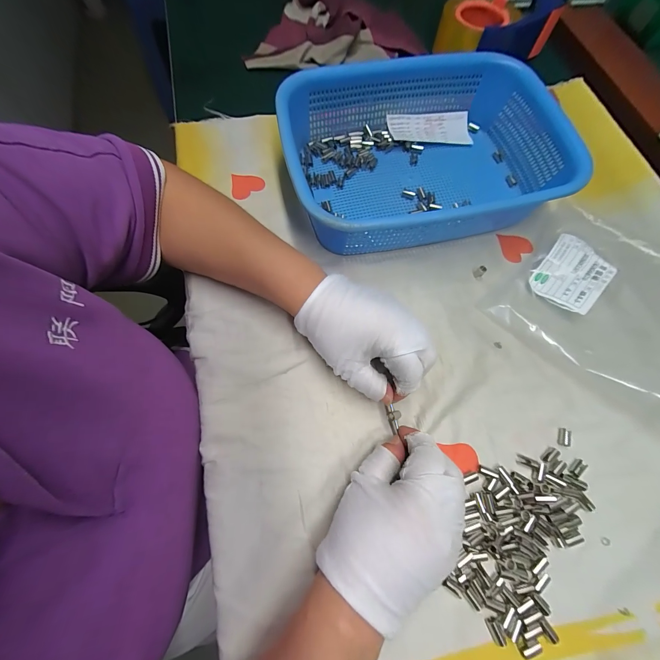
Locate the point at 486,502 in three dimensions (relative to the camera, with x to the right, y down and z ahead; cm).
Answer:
(12.6, 13.9, 23.7)

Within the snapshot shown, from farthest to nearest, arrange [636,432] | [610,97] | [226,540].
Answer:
[610,97] > [636,432] > [226,540]

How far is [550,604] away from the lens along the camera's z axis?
22.1 cm

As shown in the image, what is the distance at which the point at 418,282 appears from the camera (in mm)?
312

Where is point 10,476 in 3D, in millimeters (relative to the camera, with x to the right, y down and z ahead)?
(-150, 69, 137)

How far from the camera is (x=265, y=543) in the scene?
0.744ft

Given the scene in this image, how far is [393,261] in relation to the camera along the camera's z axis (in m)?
0.321

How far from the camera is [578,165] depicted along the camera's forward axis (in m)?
0.283

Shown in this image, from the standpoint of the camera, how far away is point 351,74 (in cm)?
31.6

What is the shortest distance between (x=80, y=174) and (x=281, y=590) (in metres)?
0.330

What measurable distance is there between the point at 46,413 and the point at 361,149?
0.383 metres

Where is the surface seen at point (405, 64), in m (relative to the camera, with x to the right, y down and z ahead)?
(0.082, -0.289, 0.324)

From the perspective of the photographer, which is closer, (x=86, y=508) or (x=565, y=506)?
(x=86, y=508)

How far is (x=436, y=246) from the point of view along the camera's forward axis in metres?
0.330

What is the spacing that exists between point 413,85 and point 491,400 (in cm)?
36.0

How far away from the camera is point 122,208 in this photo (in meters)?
0.222

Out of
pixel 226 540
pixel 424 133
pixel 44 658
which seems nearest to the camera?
pixel 44 658

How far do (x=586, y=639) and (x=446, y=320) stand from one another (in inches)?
10.22

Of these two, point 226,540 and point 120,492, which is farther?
point 226,540

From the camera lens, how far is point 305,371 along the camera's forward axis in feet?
0.898

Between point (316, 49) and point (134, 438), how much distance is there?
536 mm

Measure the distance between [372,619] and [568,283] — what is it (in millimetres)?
336

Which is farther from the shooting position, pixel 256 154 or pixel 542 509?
pixel 256 154
